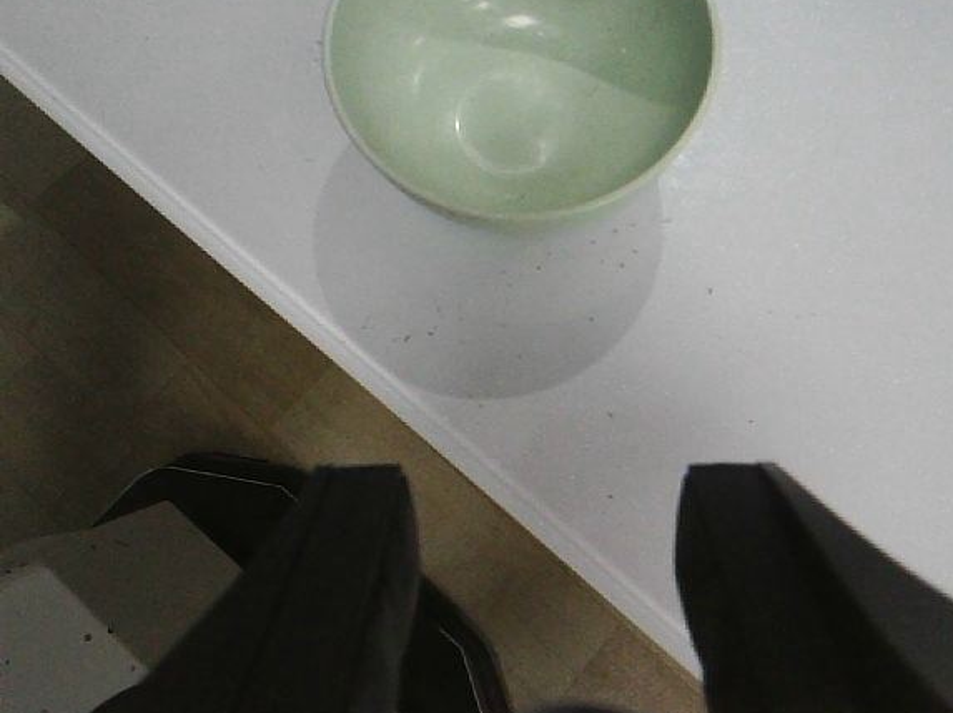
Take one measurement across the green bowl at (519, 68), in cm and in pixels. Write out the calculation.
Real size: about 12.6 cm
Edges: (326, 73), (709, 73)
Size in the image = 709 - 326 = 383 px
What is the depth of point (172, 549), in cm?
82.1
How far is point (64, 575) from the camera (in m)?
0.66
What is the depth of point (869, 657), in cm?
7.5
